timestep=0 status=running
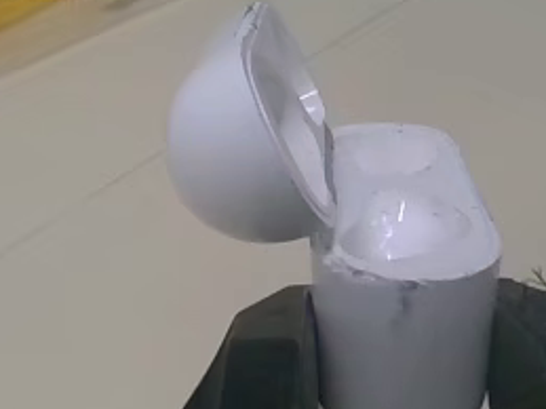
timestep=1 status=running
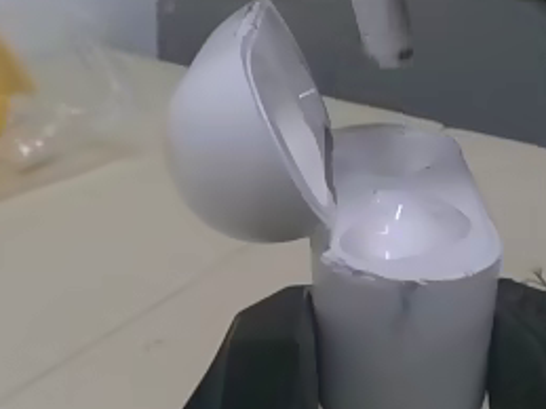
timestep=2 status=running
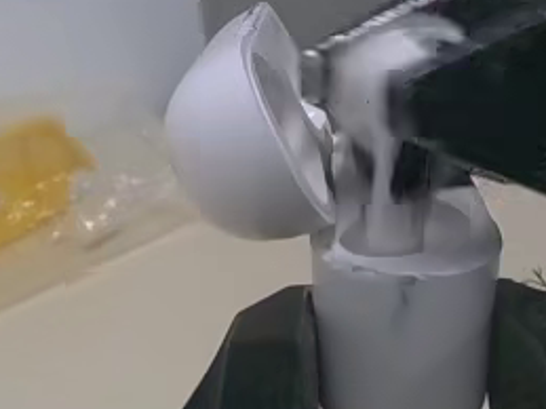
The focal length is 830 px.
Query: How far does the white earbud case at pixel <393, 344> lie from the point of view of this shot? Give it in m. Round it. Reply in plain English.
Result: 0.08 m.
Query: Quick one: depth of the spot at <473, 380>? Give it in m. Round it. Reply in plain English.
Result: Estimated at 0.08 m.
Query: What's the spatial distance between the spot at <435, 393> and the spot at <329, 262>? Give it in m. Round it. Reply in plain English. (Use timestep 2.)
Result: That's roughly 0.02 m.
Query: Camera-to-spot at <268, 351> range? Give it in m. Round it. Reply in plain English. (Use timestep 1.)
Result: It's 0.08 m away.
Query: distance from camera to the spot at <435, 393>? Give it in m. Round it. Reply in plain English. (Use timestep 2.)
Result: I'd say 0.08 m.
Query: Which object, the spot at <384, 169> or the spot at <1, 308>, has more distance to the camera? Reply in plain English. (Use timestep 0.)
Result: The spot at <1, 308> sits farther back.
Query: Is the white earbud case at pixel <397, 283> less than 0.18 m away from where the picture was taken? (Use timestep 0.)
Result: yep
